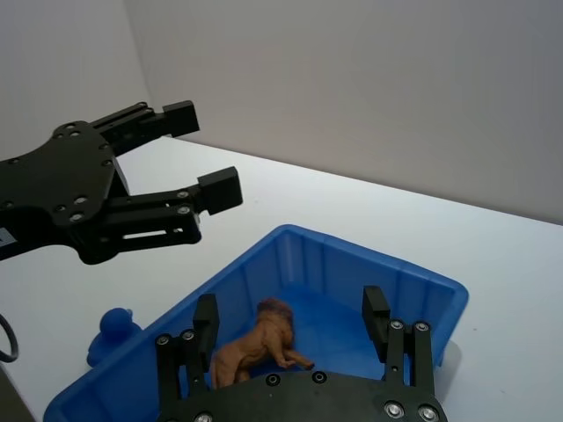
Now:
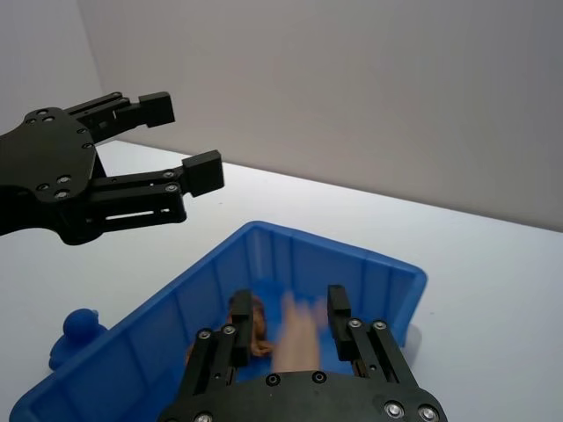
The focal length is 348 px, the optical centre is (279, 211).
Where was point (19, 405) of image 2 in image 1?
[52, 406]
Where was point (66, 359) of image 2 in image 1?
[101, 357]
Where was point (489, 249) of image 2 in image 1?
[546, 259]
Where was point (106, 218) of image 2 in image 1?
[123, 237]
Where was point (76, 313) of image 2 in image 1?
[111, 312]
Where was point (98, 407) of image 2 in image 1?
[128, 408]
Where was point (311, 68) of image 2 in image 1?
[350, 61]
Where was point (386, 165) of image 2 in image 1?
[430, 164]
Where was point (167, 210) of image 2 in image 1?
[180, 230]
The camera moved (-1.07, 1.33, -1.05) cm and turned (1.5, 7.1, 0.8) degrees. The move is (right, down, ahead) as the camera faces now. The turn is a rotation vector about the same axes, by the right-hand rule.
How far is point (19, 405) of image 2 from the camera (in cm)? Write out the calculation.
Same point in image 1: (52, 406)
Lens distortion: small
Corrected for the turn = (52, 406) rotated by (-1.5, -7.1, -0.8) degrees = (-17, 442)
Shift in y = 442 − 405 = 37 px
Pixels from centre = 442 − 211 = 231 px
Depth = (focal length × move down − pixels from centre × move ahead) / shift = (348 × 1.33 − 231 × (-1.05)) / 37 = (462.84 − (-242.55)) / 37 = 705.39 / 37 = 19.1 cm
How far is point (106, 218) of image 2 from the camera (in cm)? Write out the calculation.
Same point in image 1: (123, 237)
Lens distortion: small
Corrected for the turn = (123, 237) rotated by (-1.5, -7.1, -0.8) degrees = (68, 251)
Shift in x = 68 − 106 = -38 px
Pixels from centre = 68 − 279 = -211 px
Depth = (focal length × move right − pixels from centre × move ahead) / shift = (348 × (-1.07) − (-211) × (-1.05)) / (-38) = (-372.36 − 221.55) / (-38) = -593.91 / (-38) = 15.6 cm
